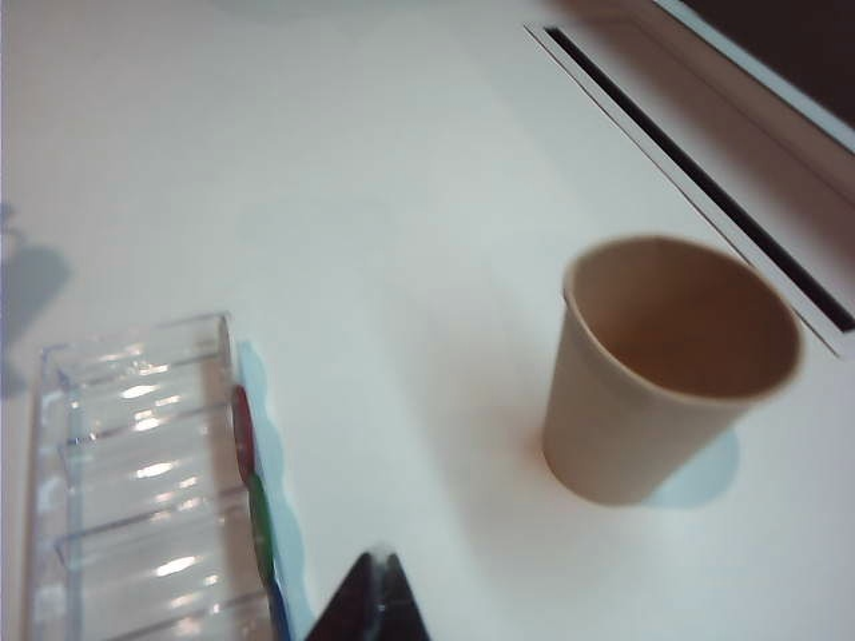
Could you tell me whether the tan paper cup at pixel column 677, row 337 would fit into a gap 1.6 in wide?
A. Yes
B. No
B
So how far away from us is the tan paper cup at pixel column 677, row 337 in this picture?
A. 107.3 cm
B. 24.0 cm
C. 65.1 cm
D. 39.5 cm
B
